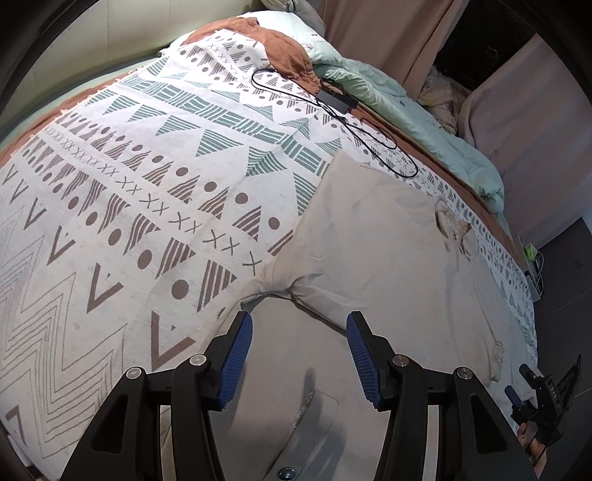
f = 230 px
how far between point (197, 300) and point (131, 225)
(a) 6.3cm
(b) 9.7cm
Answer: b
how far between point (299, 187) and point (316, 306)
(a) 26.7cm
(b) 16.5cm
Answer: b
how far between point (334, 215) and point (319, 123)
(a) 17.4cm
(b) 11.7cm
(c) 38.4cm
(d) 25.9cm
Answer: d
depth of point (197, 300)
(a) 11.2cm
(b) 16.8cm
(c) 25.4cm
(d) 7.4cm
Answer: b
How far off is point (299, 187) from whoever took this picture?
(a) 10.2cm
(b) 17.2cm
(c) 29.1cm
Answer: c
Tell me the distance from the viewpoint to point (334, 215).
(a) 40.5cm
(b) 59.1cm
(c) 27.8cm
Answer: c
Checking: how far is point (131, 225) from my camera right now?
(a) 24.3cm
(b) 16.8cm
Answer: b
